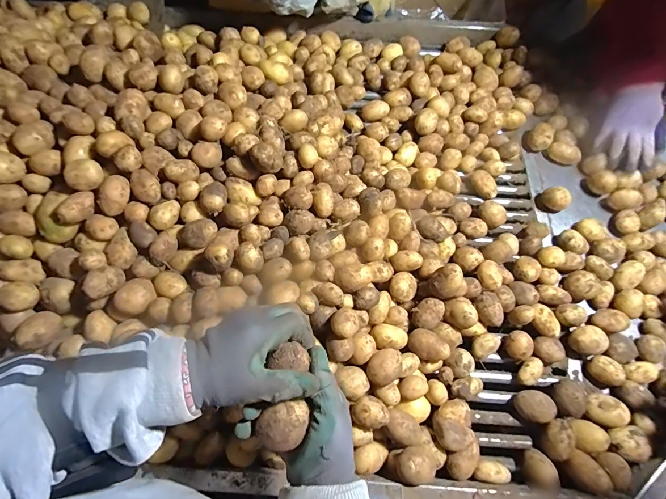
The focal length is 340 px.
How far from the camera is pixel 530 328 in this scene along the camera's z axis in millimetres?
579

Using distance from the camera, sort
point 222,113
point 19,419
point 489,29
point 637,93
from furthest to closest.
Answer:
point 489,29 → point 637,93 → point 222,113 → point 19,419

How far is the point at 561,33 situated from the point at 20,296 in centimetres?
150.1

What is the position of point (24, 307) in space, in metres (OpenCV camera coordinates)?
(-0.459, 0.086, 0.508)

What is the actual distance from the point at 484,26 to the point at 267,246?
79.8 cm

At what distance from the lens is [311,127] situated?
60.1cm

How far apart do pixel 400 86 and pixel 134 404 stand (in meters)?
0.77

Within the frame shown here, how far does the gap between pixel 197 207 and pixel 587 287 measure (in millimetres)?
657

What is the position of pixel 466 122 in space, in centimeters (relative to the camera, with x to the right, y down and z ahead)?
(28.9, -27.6, 74.1)

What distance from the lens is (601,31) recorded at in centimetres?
69.0

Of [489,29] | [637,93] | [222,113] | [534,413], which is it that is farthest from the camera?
[489,29]

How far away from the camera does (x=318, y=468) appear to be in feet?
1.04

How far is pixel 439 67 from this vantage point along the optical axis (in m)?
0.76

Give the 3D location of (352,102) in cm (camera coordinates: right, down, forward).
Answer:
(4.5, -33.5, 78.1)

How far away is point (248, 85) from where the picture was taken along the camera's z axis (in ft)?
2.15

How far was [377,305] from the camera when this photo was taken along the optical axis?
1.700ft

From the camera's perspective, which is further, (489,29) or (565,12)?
(565,12)

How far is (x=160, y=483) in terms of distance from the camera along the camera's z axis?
0.37 meters

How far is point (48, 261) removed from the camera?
0.52 metres

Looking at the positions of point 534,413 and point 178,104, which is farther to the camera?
point 178,104

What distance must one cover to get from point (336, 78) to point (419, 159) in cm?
27.6

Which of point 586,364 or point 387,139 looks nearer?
point 586,364

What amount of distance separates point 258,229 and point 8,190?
0.39 meters
